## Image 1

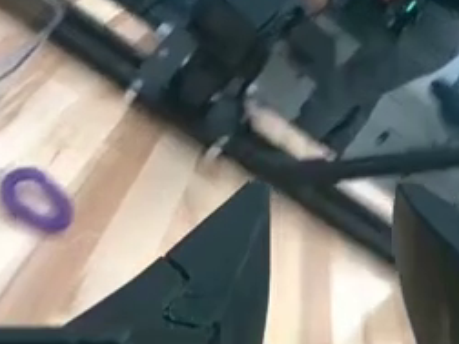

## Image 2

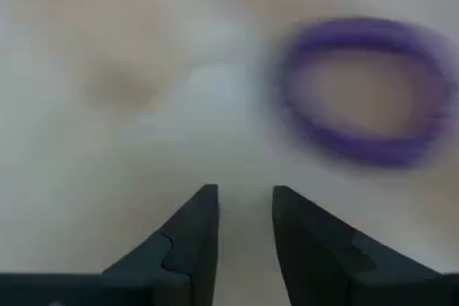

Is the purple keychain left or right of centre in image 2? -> right
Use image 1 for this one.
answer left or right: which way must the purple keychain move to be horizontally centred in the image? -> right
